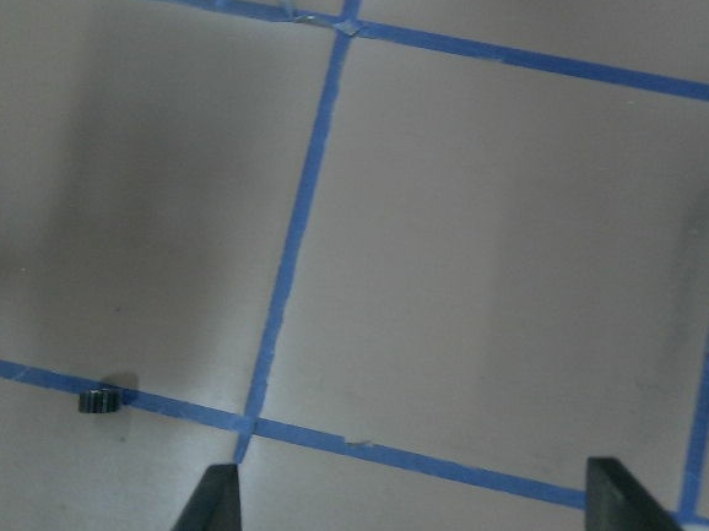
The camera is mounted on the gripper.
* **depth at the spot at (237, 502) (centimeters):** 14
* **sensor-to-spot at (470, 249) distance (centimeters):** 32
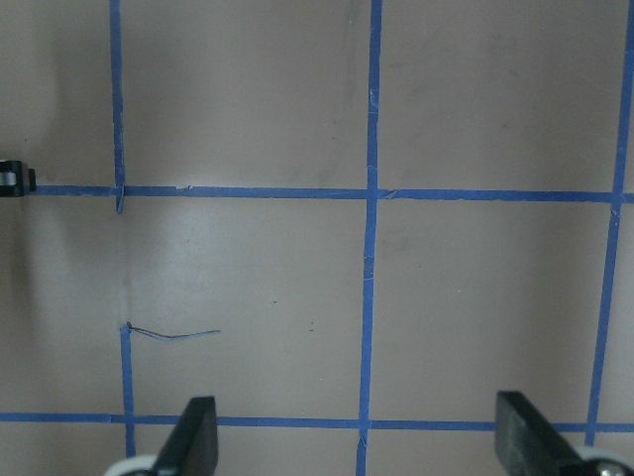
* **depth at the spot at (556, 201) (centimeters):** 45
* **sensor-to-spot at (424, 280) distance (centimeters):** 46
